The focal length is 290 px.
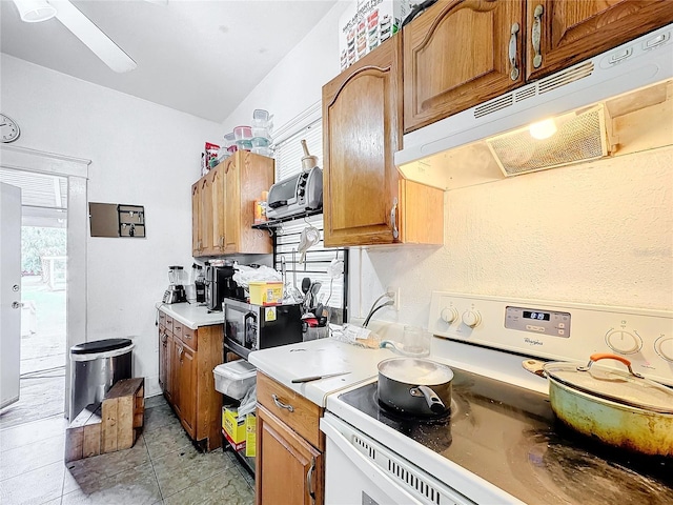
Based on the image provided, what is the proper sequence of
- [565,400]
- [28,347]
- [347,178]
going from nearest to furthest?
[565,400] < [347,178] < [28,347]

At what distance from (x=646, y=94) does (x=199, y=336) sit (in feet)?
7.54

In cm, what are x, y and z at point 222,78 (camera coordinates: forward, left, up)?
(264, 103, 157)

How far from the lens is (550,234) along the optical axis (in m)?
0.97

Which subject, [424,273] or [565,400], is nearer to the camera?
[565,400]

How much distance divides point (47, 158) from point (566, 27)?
11.8 ft

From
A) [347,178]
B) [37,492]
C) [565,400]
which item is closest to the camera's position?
[565,400]

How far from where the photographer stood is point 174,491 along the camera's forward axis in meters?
1.66

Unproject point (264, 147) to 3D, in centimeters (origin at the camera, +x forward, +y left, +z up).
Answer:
(254, 63, 91)

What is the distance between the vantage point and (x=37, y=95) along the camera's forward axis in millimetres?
2535

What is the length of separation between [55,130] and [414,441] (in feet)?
12.0

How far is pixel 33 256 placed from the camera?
5613 millimetres

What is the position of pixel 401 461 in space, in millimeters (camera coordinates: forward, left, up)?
(645, -143, -460)

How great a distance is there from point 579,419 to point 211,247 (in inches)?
109

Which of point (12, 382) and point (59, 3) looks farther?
point (12, 382)

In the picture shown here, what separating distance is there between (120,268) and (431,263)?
304cm

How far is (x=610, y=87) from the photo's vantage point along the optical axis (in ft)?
1.85

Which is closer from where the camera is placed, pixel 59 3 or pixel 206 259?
pixel 59 3

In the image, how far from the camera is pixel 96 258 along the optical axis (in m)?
2.80

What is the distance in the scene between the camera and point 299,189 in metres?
1.71

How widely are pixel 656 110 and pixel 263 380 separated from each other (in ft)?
4.82

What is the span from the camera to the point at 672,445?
0.54 meters

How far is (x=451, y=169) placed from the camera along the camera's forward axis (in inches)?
41.9
